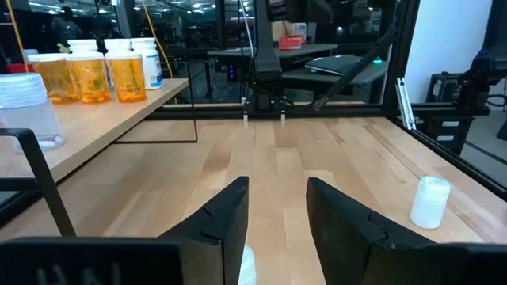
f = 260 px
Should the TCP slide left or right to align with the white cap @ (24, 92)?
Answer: left
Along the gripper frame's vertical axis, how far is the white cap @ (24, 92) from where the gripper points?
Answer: up by 22 mm
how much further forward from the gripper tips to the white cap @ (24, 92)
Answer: 134 mm
